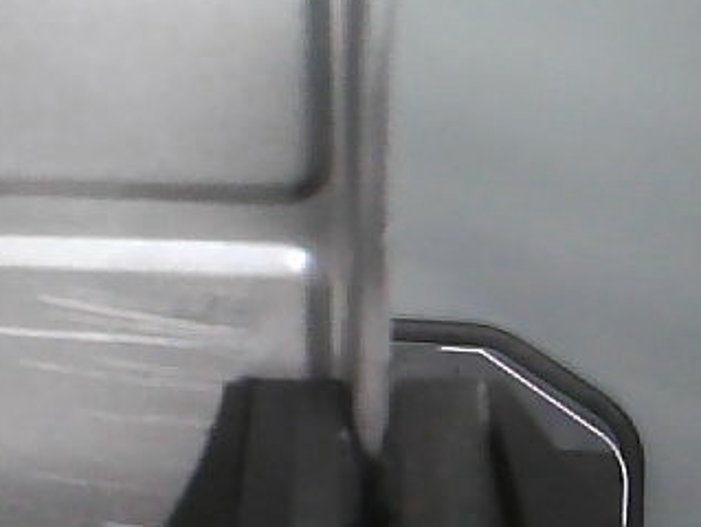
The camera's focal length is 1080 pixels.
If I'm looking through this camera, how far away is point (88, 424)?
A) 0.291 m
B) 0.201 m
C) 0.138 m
C)
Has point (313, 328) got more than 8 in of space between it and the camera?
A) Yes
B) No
B)
